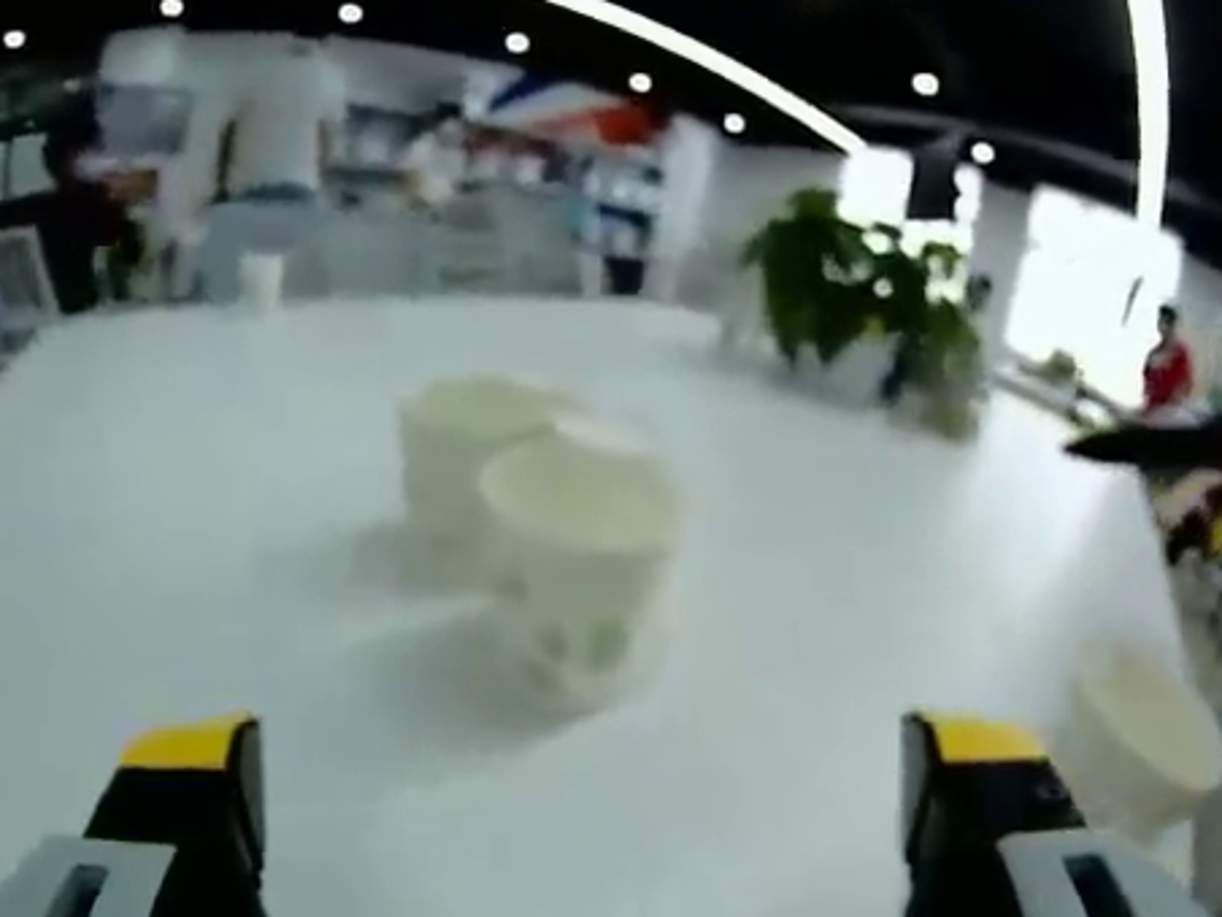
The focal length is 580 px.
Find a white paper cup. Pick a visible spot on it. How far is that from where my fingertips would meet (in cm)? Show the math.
Where the fingertips would meet: pixel (552, 699), depth ≈ 12.4 cm
White paper cup: pixel (582, 504), depth ≈ 20.1 cm
Ahead = object depth - fingertip depth = 20.1 - 12.4 = 7.7 cm
Right of the fingertips ≈ 0.9 cm
Down from the fingertips ≈ -4.1 cm
Total distance = √(ahead² + right² + down²) = √(7.7² + 0.9² + (-4.1)²) = 8.8 cm
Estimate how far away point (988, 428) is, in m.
0.851
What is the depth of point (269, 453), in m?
0.361
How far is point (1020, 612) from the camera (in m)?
0.307
